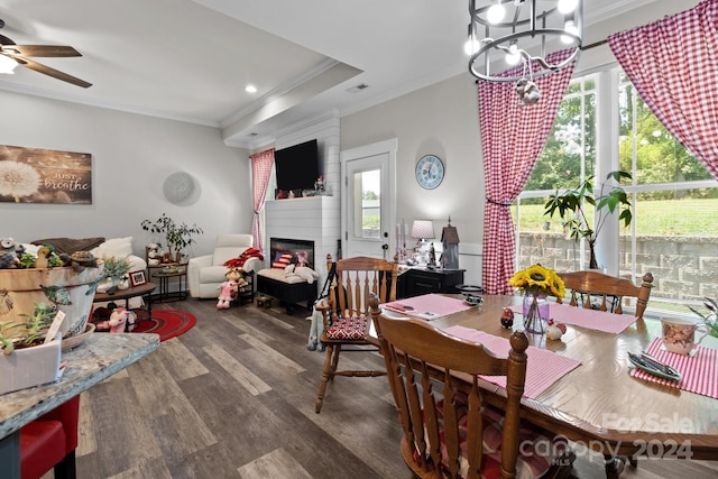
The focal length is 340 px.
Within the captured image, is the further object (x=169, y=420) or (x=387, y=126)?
(x=387, y=126)

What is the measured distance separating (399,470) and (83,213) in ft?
18.1

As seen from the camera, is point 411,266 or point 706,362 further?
point 411,266

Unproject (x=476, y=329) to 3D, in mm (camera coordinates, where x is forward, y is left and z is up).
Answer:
(1509, -520, -398)

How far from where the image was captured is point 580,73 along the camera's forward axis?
8.79 ft

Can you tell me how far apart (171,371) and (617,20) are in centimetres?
437

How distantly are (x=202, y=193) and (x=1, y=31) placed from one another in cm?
314

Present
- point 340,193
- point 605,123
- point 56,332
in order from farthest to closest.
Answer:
point 340,193 → point 605,123 → point 56,332

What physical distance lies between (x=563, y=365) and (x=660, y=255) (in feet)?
6.64

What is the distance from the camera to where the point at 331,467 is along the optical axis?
1720mm

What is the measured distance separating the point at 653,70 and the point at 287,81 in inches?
143

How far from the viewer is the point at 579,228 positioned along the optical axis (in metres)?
2.70

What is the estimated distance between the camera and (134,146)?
17.5ft

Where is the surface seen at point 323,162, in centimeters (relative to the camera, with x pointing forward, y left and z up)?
(499, 52, 114)

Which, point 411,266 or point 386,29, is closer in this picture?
point 386,29

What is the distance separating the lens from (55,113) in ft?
15.5

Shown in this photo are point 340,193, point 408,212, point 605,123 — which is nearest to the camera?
point 605,123

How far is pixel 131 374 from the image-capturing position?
2791mm

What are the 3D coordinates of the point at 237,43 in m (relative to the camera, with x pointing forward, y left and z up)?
(3.34, 1.20, 1.93)

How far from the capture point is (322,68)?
3.89m

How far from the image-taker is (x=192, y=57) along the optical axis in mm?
3617

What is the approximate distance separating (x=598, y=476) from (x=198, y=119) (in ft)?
21.7

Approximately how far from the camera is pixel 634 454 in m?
0.83
